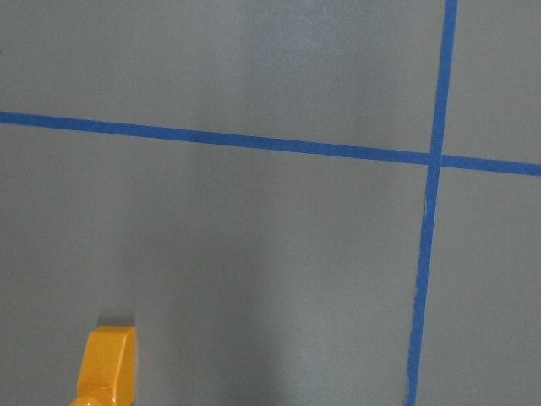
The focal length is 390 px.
Q1. What depth does the camera see the spot at (394, 254) at? I need it in cm. Format: JSON
A1. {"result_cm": 32.8}

Q2. distance from the spot at (274, 320) to the spot at (226, 355)? I need it in cm. Format: JSON
A2. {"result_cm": 5.1}

Q3. Does the spot at (55, 98) sit beyond the 45 cm mark from the camera? Format: JSON
A3. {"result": false}

Q4. Where along the depth axis is the spot at (440, 38), counting from the camera? I need it in cm. Format: JSON
A4. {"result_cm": 32.7}

Q5. Estimate depth: the spot at (117, 85). I need it in cm. Format: JSON
A5. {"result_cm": 33.6}

